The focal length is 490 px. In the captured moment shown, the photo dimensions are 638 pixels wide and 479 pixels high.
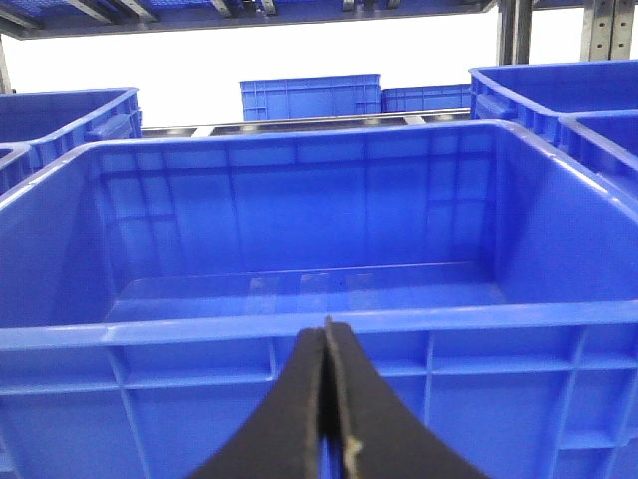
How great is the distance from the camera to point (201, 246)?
53.7 centimetres

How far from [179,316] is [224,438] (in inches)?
10.63

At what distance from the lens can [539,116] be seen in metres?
0.52

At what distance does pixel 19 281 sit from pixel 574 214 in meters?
0.40

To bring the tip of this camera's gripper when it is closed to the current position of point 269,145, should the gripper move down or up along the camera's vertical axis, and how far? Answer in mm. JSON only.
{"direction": "up", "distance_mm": 115}

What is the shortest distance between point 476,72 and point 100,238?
59.4 centimetres

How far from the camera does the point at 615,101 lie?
2.629 feet

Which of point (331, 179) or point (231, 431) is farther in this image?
point (331, 179)

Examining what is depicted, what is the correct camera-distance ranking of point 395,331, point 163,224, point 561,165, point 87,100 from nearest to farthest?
point 395,331, point 561,165, point 163,224, point 87,100

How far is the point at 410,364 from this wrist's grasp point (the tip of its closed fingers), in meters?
0.11

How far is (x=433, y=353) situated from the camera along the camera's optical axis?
0.22m

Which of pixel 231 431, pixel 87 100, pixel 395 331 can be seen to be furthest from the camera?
pixel 87 100

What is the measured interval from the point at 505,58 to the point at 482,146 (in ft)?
5.22

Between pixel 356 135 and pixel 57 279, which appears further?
pixel 356 135

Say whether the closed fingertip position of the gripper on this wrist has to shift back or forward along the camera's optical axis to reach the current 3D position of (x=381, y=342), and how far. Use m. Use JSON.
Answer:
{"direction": "forward", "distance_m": 0.097}

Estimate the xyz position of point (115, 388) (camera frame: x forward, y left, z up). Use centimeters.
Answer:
(21.9, 8.9, -7.1)

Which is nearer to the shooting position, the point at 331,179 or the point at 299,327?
the point at 299,327

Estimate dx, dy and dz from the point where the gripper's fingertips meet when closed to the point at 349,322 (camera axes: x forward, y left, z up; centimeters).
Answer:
(9.2, -1.1, -0.8)

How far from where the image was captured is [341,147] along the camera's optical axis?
1.613ft

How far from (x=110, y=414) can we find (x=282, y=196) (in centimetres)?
31.3

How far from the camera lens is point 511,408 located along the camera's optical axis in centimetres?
23.1

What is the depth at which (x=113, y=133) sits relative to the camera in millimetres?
678

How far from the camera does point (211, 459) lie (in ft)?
0.22

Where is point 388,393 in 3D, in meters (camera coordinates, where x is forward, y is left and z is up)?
(0.083, -0.012, -0.028)

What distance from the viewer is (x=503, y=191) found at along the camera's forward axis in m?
0.48

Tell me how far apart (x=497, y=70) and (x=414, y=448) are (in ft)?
2.70

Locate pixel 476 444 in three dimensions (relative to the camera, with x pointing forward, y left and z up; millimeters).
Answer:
(240, -78, -105)
